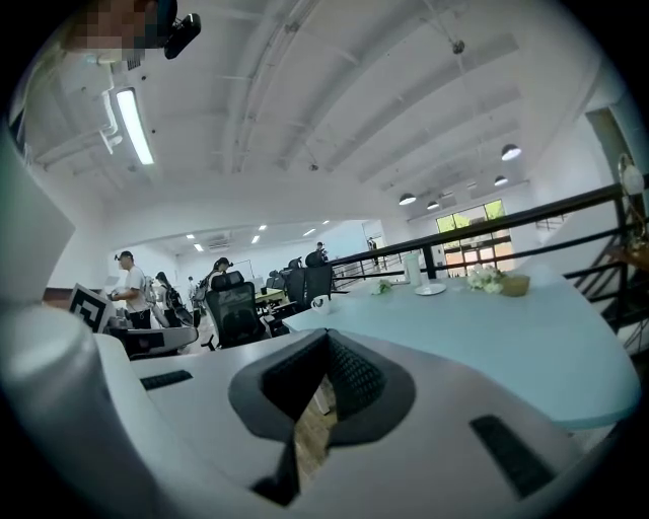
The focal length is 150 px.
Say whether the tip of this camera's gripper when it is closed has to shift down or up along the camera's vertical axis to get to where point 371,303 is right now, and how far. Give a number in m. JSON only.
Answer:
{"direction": "down", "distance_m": 0.192}

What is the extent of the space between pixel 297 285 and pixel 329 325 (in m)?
1.465

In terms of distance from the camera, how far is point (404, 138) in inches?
125.18

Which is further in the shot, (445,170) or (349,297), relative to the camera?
(445,170)

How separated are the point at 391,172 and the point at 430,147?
1478 millimetres

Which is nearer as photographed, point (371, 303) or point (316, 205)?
point (371, 303)

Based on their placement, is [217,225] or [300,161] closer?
[217,225]

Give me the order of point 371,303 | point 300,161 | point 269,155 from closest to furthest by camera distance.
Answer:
point 371,303
point 269,155
point 300,161

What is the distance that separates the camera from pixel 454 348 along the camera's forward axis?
26.3 centimetres

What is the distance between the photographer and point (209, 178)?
2.575 meters

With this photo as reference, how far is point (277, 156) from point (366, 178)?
3022 mm

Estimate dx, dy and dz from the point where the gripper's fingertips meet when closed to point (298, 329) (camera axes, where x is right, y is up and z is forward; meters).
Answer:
(-0.117, -0.276, 0.531)

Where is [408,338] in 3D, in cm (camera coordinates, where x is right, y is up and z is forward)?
(23.5, -23.5, 37.9)

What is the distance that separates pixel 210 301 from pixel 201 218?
2.077 m

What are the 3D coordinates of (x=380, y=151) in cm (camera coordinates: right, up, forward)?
(153.5, 296.7, 369.6)

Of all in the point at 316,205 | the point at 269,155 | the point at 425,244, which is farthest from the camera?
the point at 316,205

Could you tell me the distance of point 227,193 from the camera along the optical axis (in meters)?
2.764

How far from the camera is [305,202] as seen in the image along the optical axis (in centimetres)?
380.3

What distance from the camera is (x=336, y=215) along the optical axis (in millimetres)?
4285

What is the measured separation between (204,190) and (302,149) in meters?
2.293

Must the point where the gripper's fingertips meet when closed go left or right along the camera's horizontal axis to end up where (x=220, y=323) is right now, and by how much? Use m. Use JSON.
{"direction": "left", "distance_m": 1.039}

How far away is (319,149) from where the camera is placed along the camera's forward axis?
3300 mm

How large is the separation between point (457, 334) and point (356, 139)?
427.9 cm

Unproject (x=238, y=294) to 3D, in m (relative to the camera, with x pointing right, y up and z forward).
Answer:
(-0.919, -0.401, 1.453)

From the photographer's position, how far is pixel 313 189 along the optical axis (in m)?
3.988

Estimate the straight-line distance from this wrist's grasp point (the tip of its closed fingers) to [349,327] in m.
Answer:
0.508

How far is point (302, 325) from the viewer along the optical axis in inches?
26.80
